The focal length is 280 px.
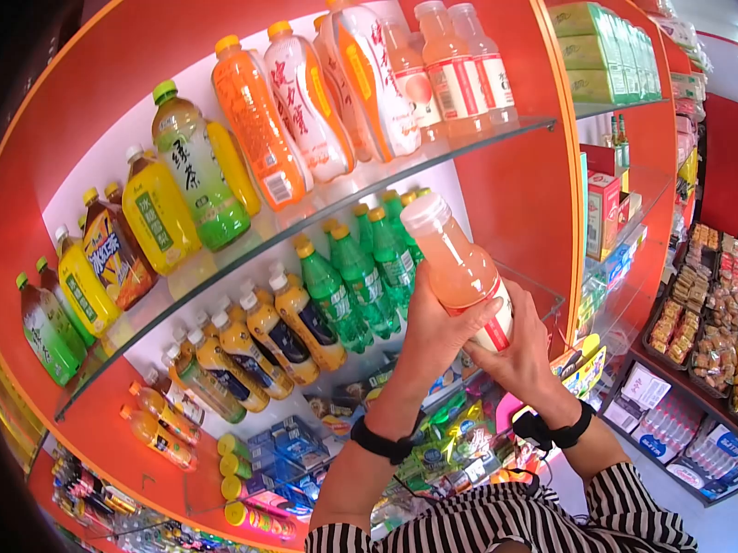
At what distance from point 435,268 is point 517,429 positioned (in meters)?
0.25

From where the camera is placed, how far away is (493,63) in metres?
0.28

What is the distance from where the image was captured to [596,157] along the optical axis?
0.43 m

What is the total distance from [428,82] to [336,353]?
0.47m

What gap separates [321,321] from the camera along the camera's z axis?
1.679ft

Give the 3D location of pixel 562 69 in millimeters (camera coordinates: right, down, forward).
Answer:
(245, -285, 235)

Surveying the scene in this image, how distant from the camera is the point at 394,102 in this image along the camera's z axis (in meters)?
0.26

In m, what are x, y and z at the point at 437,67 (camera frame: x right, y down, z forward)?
(0.073, -0.259, 0.271)

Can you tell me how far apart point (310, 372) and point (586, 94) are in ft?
2.65

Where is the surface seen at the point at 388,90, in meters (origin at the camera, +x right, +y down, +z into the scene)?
(0.013, -0.197, 0.252)

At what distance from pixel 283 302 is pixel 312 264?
0.263 ft

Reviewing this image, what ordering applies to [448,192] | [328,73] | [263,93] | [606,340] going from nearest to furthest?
[263,93]
[328,73]
[448,192]
[606,340]

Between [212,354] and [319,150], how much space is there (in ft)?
1.28

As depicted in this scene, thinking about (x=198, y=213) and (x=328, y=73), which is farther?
(x=328, y=73)

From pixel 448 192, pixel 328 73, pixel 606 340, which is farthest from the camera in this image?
pixel 606 340

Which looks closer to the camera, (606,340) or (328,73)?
(328,73)

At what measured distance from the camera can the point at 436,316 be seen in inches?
9.79

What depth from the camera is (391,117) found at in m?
0.26

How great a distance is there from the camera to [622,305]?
96.9 centimetres

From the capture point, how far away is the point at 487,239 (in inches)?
26.45

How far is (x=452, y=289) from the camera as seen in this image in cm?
24.9

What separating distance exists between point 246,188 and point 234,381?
0.36m

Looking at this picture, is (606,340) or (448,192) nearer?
(448,192)
